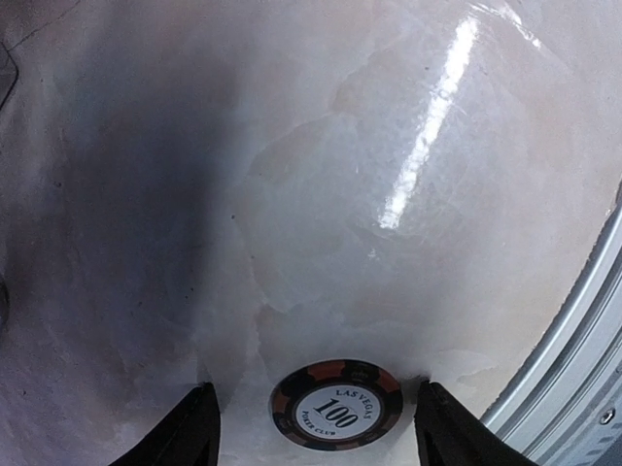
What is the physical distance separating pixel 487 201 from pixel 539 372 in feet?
0.232

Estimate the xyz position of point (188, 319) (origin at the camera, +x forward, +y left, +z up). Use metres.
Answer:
(0.085, 0.033, -0.023)

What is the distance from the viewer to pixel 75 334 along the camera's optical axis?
0.087 metres

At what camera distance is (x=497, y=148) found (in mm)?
73

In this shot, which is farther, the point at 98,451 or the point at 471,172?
the point at 98,451

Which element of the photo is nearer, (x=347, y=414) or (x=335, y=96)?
(x=335, y=96)

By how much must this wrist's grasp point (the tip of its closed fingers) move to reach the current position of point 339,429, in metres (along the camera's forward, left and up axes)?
(0.006, -0.008, -0.014)

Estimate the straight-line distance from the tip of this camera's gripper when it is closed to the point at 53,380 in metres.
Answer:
0.097

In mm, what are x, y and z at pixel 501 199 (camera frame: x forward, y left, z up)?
(77, -47, 9)

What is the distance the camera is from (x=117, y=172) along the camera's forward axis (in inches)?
2.85

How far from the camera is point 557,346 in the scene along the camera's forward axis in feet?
0.304

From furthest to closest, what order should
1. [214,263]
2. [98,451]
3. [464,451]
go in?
[98,451] > [214,263] > [464,451]

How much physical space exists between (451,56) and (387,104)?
20 mm

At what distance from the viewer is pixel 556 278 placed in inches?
3.35

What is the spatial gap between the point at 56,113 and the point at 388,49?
82 millimetres

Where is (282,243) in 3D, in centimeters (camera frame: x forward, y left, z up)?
(7.9, 0.7, -0.2)

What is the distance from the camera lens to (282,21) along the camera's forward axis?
6.3 centimetres

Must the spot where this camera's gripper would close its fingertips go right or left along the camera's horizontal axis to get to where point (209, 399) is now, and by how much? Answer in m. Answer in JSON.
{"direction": "left", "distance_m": 0.031}

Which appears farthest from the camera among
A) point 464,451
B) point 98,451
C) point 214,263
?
point 98,451

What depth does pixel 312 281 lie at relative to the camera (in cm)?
8.2

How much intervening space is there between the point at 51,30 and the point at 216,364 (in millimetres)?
103

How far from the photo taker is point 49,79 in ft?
0.208

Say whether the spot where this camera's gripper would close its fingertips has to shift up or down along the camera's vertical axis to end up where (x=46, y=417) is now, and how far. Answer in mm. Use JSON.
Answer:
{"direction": "down", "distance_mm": 30}

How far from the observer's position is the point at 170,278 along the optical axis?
81 millimetres

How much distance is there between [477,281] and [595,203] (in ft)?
0.151
